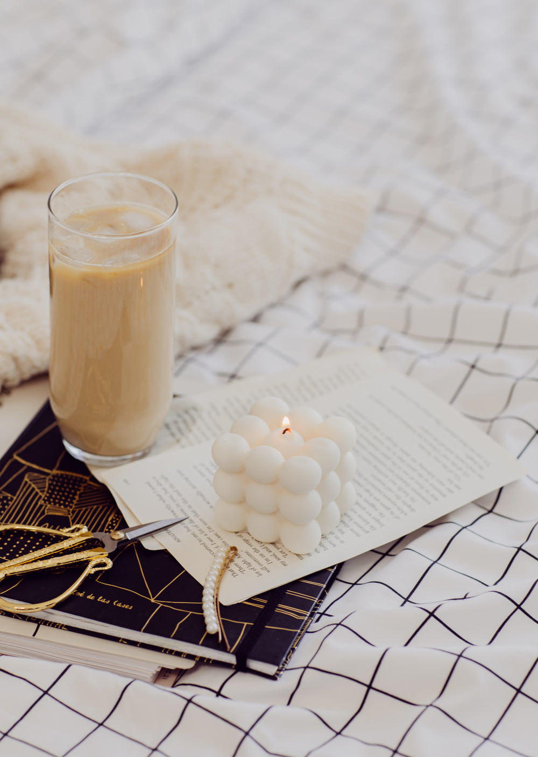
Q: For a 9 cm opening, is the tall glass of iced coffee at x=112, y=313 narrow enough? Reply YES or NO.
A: YES.
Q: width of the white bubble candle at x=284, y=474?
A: 6.9 cm.
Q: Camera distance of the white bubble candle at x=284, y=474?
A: 47.7 cm.
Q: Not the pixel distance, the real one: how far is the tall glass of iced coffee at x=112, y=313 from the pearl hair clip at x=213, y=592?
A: 14.2 cm.
